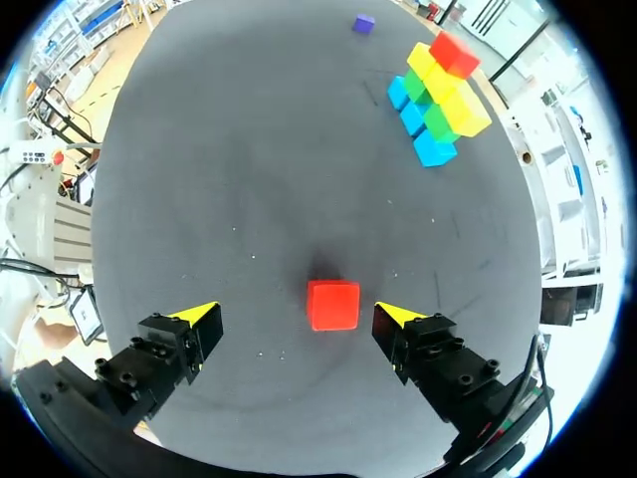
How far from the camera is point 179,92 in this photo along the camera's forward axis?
0.172 meters

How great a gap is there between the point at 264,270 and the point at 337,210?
0.074 meters

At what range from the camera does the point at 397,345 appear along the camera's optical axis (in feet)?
0.251

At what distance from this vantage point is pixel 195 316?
0.082 meters

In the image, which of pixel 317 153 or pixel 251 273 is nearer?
pixel 251 273

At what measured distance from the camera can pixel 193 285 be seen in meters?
0.146

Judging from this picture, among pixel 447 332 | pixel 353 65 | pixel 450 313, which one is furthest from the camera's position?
pixel 353 65

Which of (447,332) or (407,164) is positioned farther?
(407,164)

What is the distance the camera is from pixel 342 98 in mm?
188

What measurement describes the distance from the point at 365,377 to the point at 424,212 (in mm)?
163

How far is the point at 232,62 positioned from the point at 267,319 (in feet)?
0.931

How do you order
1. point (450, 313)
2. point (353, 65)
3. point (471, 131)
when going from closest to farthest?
point (471, 131) → point (450, 313) → point (353, 65)

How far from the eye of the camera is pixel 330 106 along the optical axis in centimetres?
18.4

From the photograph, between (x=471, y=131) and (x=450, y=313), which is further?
(x=450, y=313)

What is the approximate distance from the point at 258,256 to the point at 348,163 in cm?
10.9

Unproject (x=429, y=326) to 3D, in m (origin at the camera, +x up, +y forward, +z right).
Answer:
(-0.038, 0.068, 0.051)

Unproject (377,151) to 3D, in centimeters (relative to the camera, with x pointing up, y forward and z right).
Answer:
(7.6, 18.1, 7.0)

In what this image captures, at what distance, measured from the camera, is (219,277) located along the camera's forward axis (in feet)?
0.492

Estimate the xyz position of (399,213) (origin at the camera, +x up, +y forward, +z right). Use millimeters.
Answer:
(16, 173, 85)

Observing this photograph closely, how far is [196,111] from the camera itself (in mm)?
169

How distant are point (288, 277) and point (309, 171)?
0.087 meters

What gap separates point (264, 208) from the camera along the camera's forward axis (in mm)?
161

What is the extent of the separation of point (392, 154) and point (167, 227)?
21.6 centimetres
